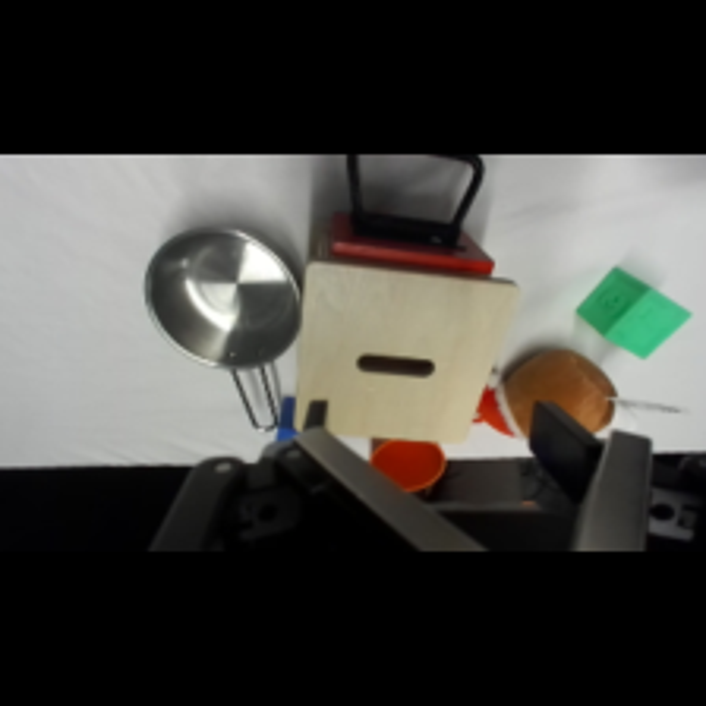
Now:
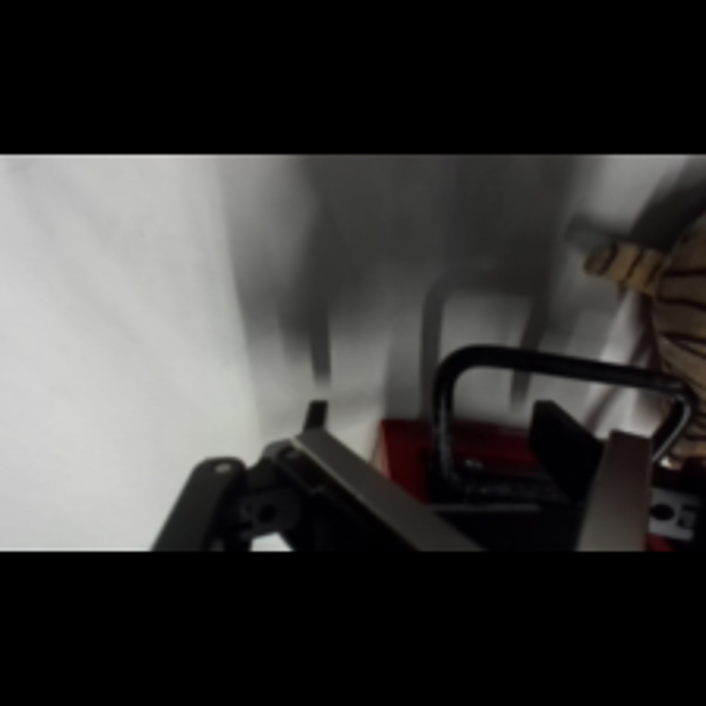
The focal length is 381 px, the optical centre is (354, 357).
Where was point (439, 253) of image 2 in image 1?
out of view
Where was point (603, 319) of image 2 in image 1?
out of view
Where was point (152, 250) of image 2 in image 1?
out of view
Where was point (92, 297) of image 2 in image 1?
out of view
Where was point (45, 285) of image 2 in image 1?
out of view
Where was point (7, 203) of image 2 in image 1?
out of view
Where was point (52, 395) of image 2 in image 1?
out of view
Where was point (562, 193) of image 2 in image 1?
out of view
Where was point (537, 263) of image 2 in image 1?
out of view
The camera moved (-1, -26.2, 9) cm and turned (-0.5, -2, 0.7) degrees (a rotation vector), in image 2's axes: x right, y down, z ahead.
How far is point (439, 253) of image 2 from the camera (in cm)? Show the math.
Same point in image 1: out of view, so can't triangulate
Depth ≈ 14.6 cm
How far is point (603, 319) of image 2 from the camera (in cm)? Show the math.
Same point in image 1: out of view, so can't triangulate
Depth ≈ 16.2 cm
